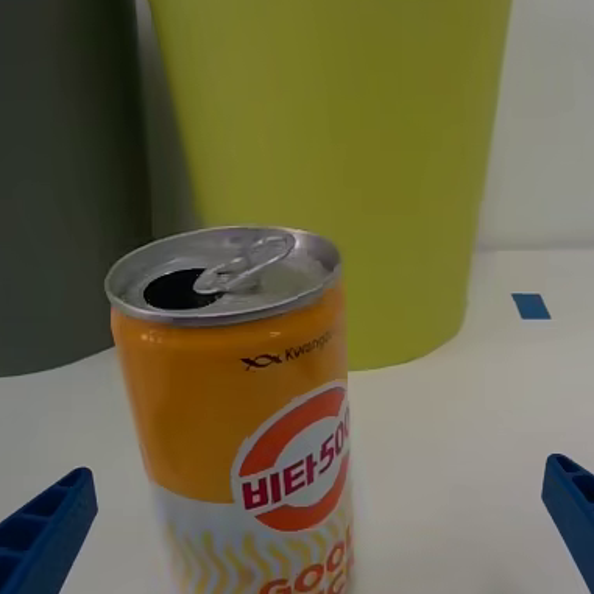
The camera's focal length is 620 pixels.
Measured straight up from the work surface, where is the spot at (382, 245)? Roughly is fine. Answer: 7 cm.
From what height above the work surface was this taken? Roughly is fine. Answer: 18 cm.
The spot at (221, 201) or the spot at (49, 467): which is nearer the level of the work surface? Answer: The spot at (49, 467).
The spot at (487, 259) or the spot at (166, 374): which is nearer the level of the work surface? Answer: The spot at (487, 259).
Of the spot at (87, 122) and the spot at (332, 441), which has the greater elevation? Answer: The spot at (87, 122).
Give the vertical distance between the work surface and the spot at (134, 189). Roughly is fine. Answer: 9 cm.
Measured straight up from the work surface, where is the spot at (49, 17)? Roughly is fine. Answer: 19 cm.
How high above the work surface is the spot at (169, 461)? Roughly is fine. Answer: 10 cm.
